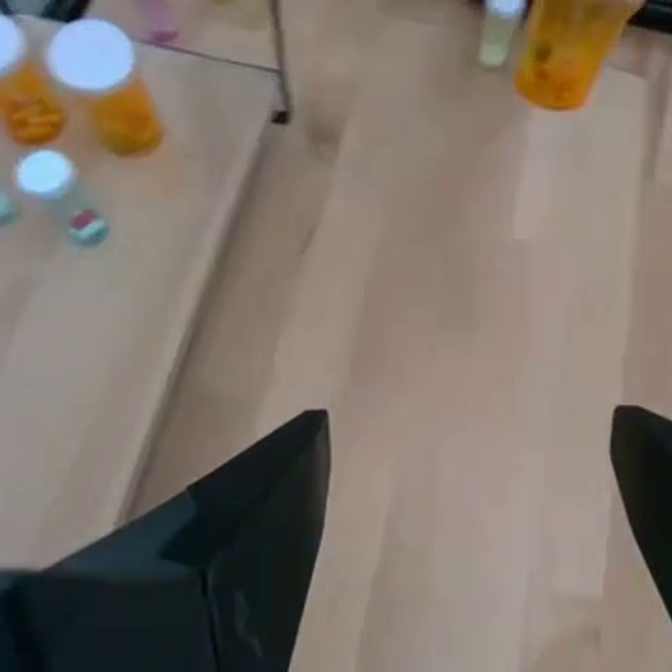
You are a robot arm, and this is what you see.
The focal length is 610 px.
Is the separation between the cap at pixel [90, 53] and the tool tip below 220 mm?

No

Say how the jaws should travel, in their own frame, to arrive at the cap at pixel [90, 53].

201 mm left, 84 mm up, 276 mm forward

